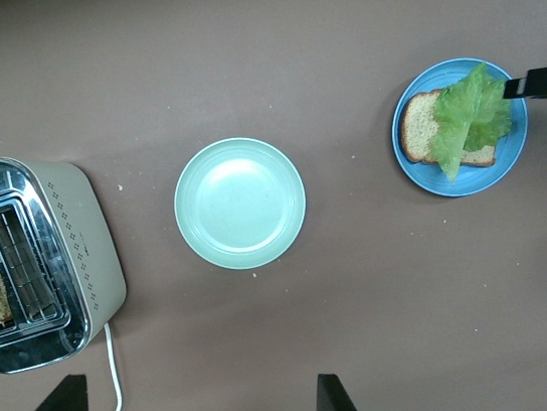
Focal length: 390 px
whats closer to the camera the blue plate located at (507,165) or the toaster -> toaster
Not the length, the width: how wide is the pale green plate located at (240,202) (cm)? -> 19.8
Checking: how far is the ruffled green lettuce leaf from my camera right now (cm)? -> 54.3
